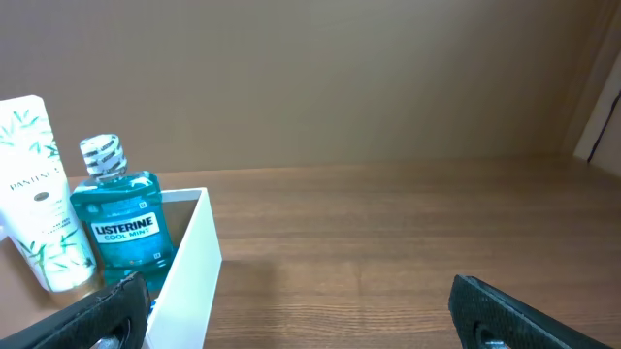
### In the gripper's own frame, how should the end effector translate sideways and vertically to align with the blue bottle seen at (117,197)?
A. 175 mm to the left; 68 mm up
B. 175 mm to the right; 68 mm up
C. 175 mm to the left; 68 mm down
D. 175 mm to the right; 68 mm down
C.

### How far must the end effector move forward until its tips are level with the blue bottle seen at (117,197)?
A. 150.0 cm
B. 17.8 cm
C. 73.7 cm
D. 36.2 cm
B.

